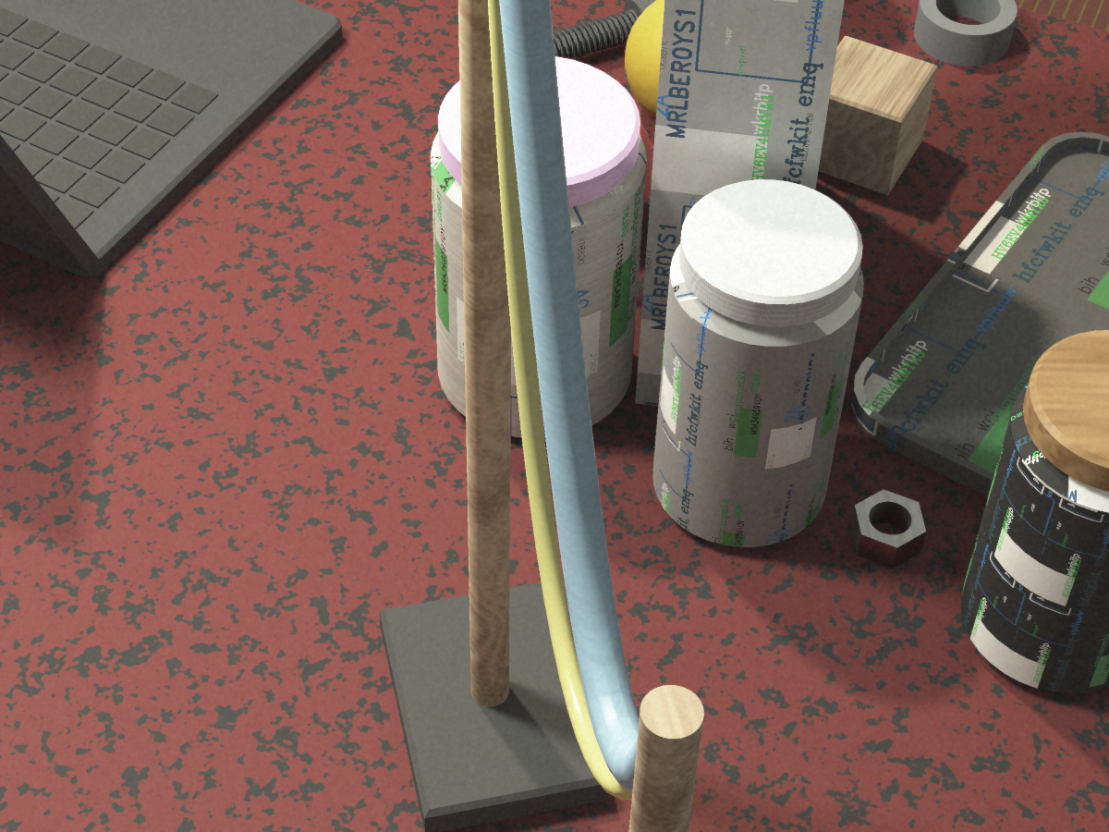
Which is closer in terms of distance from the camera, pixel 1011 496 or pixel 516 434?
pixel 1011 496

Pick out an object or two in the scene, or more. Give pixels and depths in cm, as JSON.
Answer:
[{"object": "nut", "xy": [892, 515], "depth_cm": 81.5}, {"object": "block", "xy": [874, 114], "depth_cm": 92.0}]

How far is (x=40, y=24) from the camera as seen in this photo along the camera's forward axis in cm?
100.3

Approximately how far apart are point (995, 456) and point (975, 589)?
96 millimetres

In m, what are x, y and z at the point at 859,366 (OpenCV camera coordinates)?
(0.131, -0.021, 0.877)

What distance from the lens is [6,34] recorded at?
997 millimetres

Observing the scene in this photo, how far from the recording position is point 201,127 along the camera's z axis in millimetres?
955

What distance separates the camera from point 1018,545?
28.30 inches

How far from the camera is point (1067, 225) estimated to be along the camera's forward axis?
3.067ft

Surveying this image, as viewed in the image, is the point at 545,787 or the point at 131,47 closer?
the point at 545,787

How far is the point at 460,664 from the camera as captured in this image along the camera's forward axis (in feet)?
2.465

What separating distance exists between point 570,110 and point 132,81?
297mm

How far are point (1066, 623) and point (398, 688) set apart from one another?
241 mm

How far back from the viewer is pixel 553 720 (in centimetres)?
73.6

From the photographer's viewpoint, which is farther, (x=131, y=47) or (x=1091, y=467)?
(x=131, y=47)

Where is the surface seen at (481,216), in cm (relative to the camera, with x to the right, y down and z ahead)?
(-2.0, -5.5, 56.2)

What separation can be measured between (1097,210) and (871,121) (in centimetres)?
11.5

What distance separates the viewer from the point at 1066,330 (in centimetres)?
89.0
